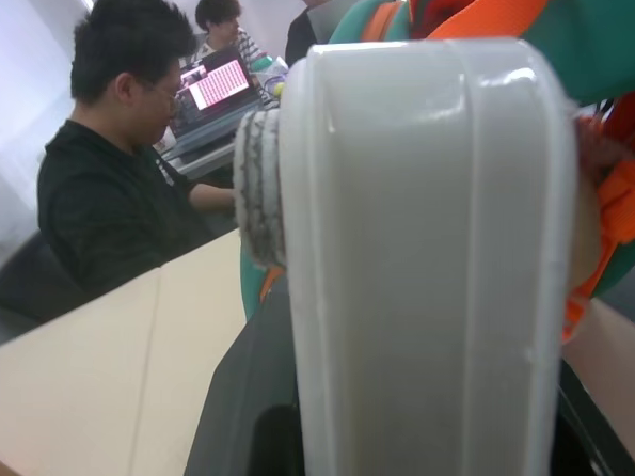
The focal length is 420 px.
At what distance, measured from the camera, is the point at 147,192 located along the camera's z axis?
88.8cm

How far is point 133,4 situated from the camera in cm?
80.5

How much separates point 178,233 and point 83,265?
199mm

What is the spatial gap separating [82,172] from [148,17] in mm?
325

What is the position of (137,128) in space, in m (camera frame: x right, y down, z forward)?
(-0.374, -0.228, 0.879)

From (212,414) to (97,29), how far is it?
3.084ft

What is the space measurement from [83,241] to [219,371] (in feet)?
2.773

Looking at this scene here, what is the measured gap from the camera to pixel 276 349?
6.5 cm

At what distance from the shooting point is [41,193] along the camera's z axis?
2.625 feet

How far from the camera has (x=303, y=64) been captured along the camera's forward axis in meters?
0.062

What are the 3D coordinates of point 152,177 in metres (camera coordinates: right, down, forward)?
(-0.357, -0.130, 0.913)

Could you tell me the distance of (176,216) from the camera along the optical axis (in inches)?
37.34

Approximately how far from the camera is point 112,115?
849 mm

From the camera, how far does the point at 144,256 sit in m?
0.845

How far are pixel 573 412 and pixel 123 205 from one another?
2.873 feet

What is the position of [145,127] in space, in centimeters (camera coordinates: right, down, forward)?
(-35.9, -23.2, 88.6)

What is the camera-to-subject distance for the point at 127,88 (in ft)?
2.727
